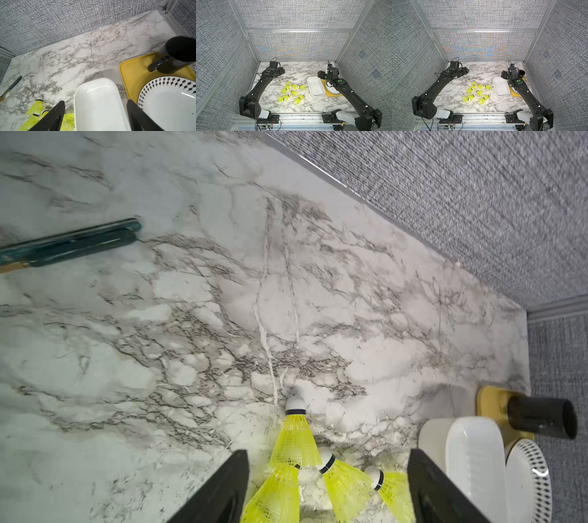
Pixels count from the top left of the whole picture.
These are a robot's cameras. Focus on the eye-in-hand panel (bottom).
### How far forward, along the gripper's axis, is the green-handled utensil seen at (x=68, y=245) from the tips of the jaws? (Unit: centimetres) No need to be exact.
16

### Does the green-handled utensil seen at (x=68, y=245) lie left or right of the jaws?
left

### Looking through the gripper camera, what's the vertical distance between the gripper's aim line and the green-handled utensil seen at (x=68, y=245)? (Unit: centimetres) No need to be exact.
up by 6

